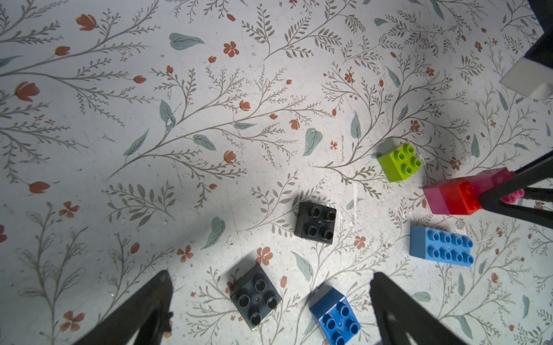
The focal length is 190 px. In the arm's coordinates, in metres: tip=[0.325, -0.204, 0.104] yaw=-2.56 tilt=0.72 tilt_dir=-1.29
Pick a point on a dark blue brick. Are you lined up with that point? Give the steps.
Dark blue brick: pixel (335, 316)
Spot straight below the gripper: (252, 252)
Error right in the image ≈ 0.071 m
Error up in the image ≈ -0.052 m
Image right, in the arm's axes = (cos(yaw), sin(yaw)) = (cos(-2.56), sin(-2.56)) = (-0.836, -0.549)
Image up, in the arm's axes = (-sin(yaw), cos(yaw)) = (0.549, -0.836)
Move = error right × image right + error up × image up = 0.071 × (-0.836, -0.549) + (-0.052) × (0.549, -0.836) = (-0.088, 0.004) m
Target = tip + move = (0.325, -0.204) + (-0.088, 0.004) = (0.237, -0.200) m
Length of the move = √((-0.088)² + 0.004²) = 0.088 m
Lined up (within 0.02 m)? 0.088 ≥ 0.02, so no
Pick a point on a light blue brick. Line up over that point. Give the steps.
Light blue brick: pixel (441, 244)
Spot straight below the gripper: (252, 252)
Error right in the image ≈ 0.204 m
Error up in the image ≈ 0.000 m
Image right, in the arm's axes = (cos(yaw), sin(yaw)) = (cos(-2.56), sin(-2.56)) = (-0.836, -0.549)
Image up, in the arm's axes = (-sin(yaw), cos(yaw)) = (0.549, -0.836)
Move = error right × image right + error up × image up = 0.204 × (-0.836, -0.549) + 0.000 × (0.549, -0.836) = (-0.171, -0.112) m
Target = tip + move = (0.325, -0.204) + (-0.171, -0.112) = (0.154, -0.316) m
Length of the move = √((-0.171)² + (-0.112)²) = 0.204 m
Lined up to begin with (within 0.02 m)? 0.204 ≥ 0.02, so no
